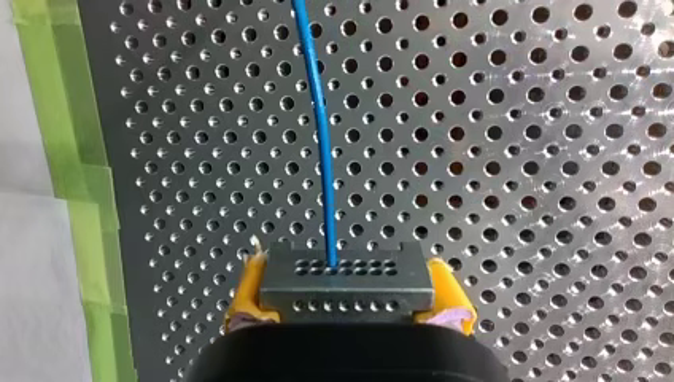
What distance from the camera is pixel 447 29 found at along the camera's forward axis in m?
0.259

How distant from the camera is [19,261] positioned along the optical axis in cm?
38.3

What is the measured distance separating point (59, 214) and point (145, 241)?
0.072 metres

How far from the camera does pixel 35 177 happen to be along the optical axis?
0.351m

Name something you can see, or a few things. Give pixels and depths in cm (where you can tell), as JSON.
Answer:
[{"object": "blue cable", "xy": [323, 129]}, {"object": "table", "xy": [517, 159], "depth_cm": 26.9}, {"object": "grey connector", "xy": [347, 284], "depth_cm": 11.2}]

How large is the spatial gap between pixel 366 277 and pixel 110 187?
0.280 meters

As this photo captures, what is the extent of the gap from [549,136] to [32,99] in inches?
13.23

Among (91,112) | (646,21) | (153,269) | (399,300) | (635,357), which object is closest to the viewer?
(399,300)

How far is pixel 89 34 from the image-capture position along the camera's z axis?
1.011 ft

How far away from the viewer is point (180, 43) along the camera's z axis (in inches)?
11.64

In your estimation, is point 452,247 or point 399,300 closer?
point 399,300

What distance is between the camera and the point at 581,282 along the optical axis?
0.282m

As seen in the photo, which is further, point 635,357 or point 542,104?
point 635,357

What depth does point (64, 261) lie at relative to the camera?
1.209ft

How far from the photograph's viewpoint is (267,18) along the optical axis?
0.280 meters

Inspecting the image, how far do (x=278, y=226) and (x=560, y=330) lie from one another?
186 mm

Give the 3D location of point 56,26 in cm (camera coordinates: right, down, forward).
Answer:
(-18.4, -11.6, 31.2)

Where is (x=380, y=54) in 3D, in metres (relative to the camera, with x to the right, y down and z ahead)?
(0.023, -0.084, 0.270)
